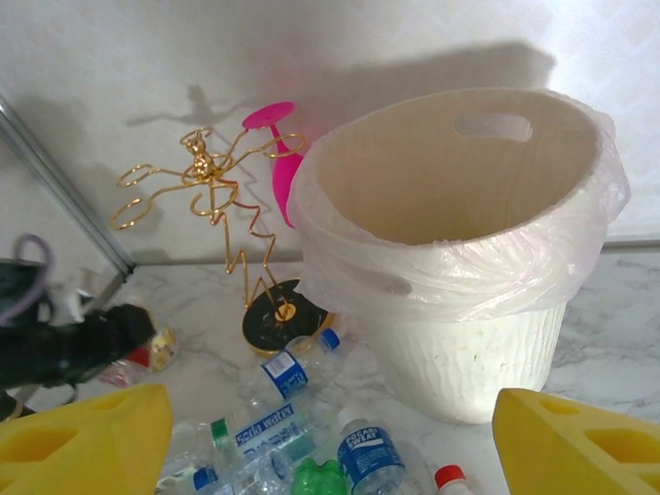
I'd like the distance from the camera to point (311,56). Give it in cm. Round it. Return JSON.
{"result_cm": 53}
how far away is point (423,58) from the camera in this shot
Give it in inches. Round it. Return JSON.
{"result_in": 20}
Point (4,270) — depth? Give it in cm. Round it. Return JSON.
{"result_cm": 37}
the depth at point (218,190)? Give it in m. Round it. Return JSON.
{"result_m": 0.74}
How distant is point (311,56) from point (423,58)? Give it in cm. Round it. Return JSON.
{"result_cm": 14}
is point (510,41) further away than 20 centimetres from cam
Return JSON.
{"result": true}
